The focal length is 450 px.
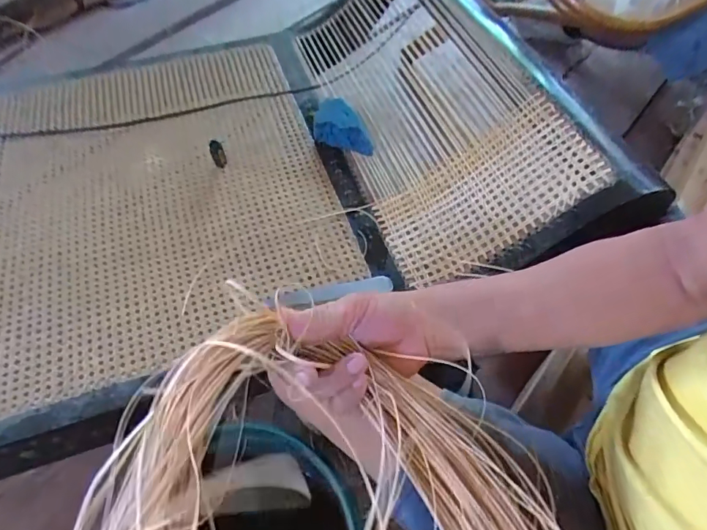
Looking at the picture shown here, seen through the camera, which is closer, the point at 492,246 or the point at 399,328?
the point at 399,328

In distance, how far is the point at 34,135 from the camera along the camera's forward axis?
32.33 inches

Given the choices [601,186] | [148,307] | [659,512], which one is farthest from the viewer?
[148,307]

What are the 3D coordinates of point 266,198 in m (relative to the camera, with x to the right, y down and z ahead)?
(-0.141, -0.108, 0.730)

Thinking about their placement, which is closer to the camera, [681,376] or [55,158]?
[681,376]

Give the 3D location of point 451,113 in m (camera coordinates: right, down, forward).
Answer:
(0.251, -0.391, 1.154)

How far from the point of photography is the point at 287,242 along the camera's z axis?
681 mm

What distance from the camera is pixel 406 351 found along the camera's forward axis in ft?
1.19

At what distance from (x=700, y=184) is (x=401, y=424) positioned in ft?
2.90

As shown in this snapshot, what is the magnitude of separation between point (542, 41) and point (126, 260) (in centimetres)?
143.3

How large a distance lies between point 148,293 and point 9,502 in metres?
0.52

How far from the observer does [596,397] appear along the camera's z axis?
509 millimetres

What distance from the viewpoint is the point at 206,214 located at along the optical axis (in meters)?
0.71

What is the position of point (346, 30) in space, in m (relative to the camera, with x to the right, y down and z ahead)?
(-0.016, -0.532, 1.017)

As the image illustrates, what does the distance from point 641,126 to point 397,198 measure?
104.3cm

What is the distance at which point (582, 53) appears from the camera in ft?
5.23

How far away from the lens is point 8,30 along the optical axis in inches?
55.21

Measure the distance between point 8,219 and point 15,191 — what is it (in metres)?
0.07

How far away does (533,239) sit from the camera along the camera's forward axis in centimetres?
59.6

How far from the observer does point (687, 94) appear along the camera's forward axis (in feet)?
4.38

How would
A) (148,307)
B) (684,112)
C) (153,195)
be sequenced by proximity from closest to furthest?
1. (148,307)
2. (153,195)
3. (684,112)

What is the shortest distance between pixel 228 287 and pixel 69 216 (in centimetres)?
30.2

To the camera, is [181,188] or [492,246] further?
[181,188]
